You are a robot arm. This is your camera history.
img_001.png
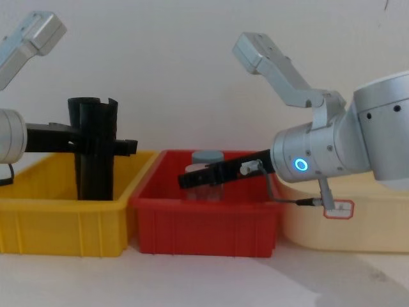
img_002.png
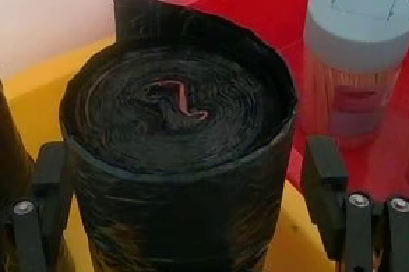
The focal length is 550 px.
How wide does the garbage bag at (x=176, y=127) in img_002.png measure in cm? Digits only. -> 4.4
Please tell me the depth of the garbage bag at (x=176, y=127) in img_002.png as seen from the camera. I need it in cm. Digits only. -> 10.8
